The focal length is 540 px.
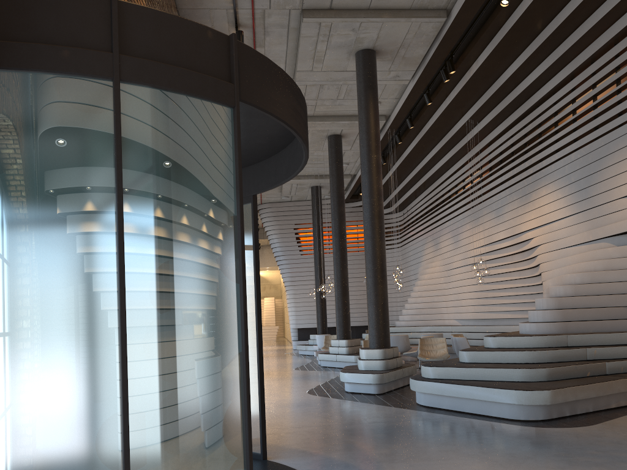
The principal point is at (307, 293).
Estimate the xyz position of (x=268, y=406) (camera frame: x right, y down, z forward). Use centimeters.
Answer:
(-57, 168, 799)

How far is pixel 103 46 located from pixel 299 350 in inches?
680

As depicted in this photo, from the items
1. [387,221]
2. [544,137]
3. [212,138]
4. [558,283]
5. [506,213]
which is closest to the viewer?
[212,138]

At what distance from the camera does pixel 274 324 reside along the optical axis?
37.3m

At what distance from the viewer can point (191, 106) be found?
2632mm

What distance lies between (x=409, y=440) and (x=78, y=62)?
4.48 metres

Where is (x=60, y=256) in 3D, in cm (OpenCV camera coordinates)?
(-106, -16, 231)

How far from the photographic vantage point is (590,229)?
29.0 ft

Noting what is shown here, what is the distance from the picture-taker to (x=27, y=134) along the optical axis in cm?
230

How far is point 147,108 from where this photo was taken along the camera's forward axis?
8.21 feet

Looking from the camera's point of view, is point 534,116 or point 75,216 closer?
point 75,216

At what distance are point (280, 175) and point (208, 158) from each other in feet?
6.65

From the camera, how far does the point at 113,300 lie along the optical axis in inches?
93.6

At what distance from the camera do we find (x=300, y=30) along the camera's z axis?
354 inches

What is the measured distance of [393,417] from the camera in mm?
6761

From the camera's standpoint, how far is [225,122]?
2.77 metres

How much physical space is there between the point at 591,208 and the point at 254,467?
23.7 feet

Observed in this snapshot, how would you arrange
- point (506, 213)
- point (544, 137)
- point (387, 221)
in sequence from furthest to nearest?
point (387, 221), point (506, 213), point (544, 137)

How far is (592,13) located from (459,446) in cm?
682

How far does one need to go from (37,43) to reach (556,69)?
9345 mm

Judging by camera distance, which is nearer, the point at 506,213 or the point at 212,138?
the point at 212,138

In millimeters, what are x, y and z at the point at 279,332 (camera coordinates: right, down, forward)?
(-2104, 2981, 40994)

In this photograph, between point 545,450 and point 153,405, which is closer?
point 153,405
